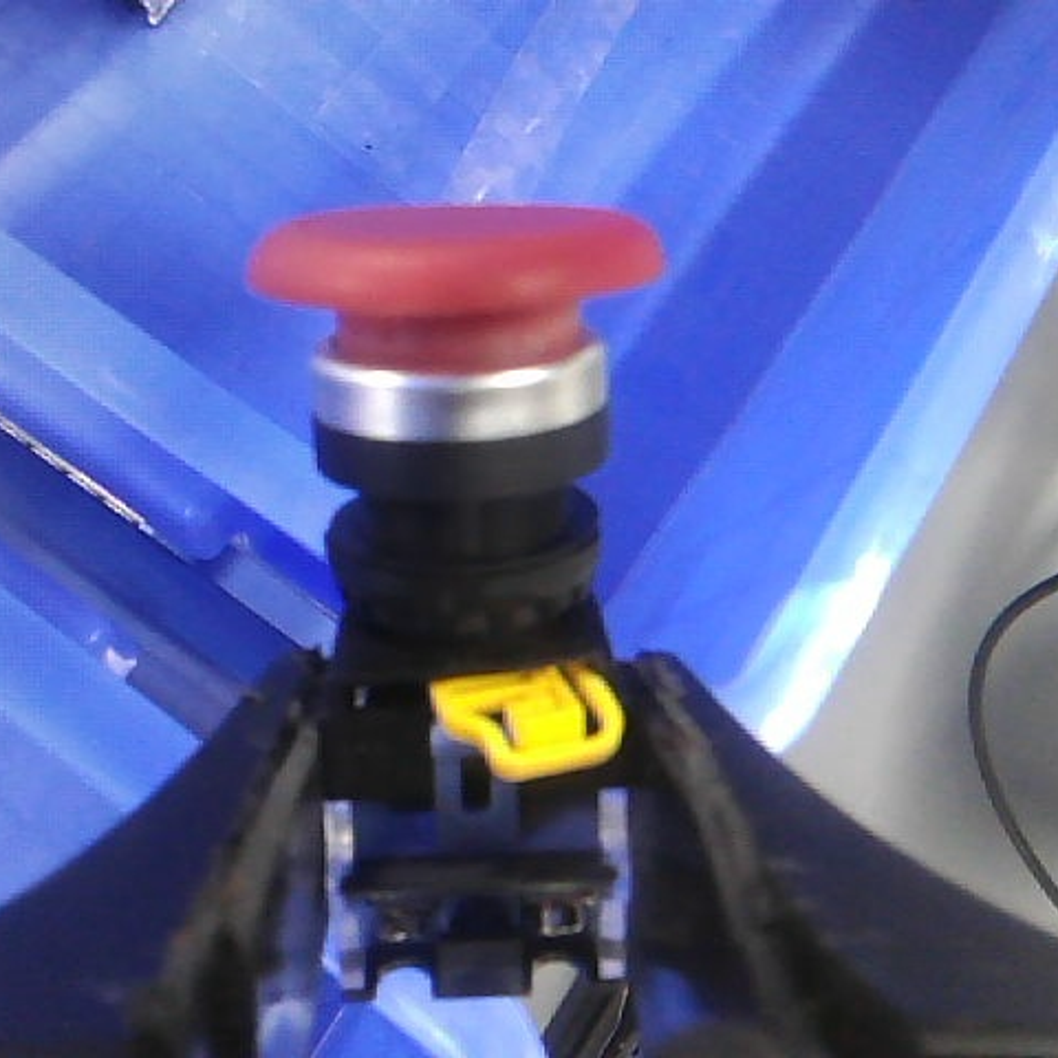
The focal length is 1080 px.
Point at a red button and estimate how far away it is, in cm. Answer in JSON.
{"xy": [435, 287], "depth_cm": 9.6}
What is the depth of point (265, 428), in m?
0.202
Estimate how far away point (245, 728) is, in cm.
9.4
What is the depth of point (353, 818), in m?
0.103
